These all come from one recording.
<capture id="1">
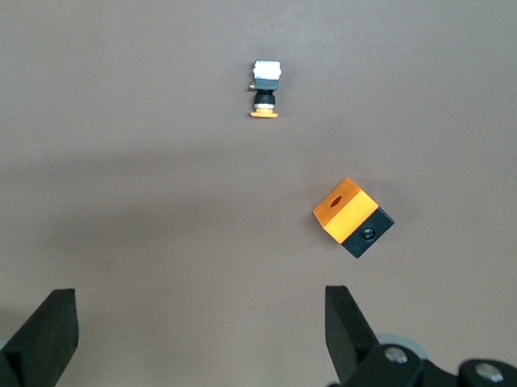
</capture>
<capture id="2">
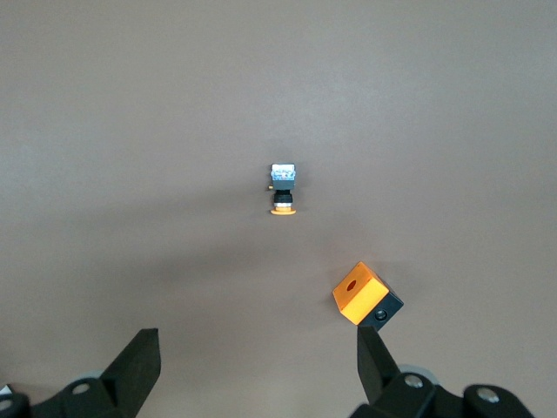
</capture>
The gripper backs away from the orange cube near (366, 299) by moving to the left.
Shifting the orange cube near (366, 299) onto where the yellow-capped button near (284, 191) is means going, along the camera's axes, 5 in left, 6 in up and 1 in forward.
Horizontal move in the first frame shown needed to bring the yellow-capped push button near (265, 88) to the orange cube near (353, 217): right.
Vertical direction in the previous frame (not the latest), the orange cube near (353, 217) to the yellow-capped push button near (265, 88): up.
